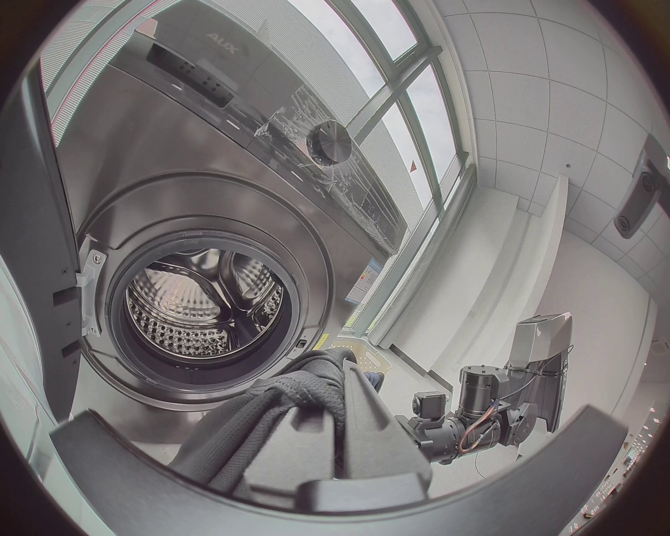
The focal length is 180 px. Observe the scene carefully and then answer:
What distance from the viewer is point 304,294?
0.34m

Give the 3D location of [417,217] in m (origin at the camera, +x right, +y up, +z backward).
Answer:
(0.979, 0.595, -1.991)

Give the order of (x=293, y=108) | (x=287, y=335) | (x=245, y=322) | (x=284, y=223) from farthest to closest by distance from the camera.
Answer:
(x=245, y=322)
(x=287, y=335)
(x=284, y=223)
(x=293, y=108)

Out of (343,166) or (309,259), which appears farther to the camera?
(309,259)

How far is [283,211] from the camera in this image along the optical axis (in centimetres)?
24.0

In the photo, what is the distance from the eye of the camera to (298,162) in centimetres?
21.0

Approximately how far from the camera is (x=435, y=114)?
1333mm

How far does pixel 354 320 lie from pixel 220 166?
220.9 cm

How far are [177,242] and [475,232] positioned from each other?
9.418 feet

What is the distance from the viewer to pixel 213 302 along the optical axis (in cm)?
51.8

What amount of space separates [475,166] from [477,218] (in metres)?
0.76

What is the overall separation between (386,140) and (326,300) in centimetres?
136.6

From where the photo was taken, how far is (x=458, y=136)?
1.72 meters

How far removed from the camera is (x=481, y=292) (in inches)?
73.64

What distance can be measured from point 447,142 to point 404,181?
0.98m

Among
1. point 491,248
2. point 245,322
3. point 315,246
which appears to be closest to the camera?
point 315,246

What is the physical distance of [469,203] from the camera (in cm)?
220.9

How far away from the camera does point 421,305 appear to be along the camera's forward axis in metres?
2.18

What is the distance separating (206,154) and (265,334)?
14.85 inches

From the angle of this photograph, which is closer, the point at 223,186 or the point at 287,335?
the point at 223,186

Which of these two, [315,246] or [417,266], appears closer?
[315,246]

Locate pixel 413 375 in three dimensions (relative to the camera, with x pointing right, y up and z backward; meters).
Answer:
(0.912, -1.247, -1.805)

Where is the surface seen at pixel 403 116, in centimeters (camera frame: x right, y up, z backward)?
(56.0, 122.2, -114.7)
